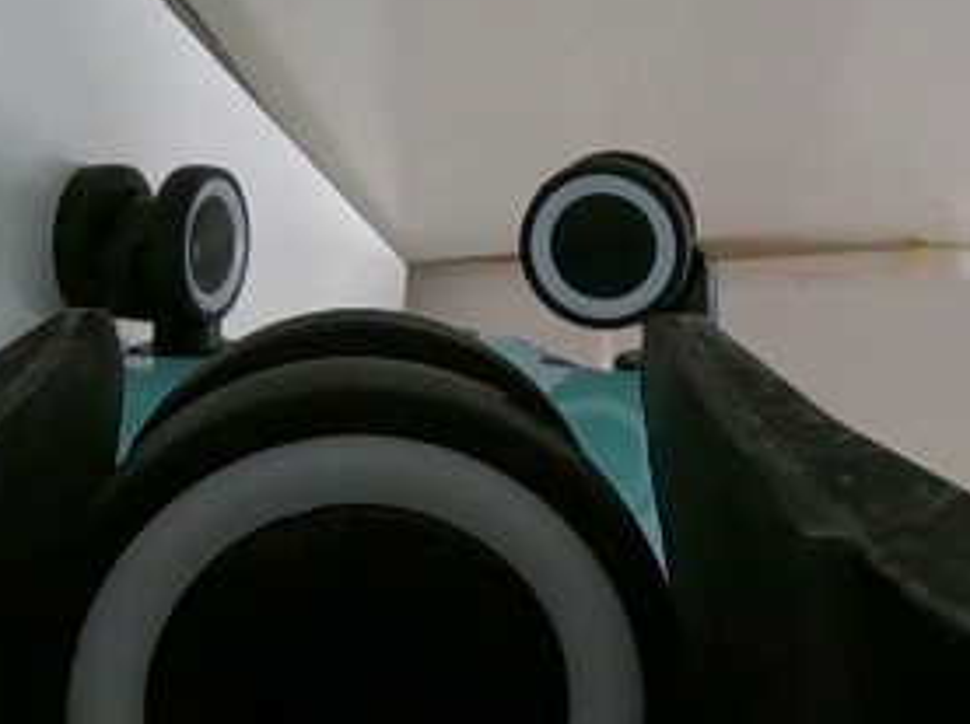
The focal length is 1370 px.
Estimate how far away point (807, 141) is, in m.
0.756
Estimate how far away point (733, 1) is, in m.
0.587
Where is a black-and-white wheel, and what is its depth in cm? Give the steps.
Pixel: (607, 239)
Opposite edges: (523, 241), (695, 241)
Span in pixels = 695 - 523 = 172 px
Actual span ≈ 5.4 cm
Distance = focal length * actual span / span in pixels = 1370 * 5.4 / 172 = 43.0 cm
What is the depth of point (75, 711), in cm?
10.1
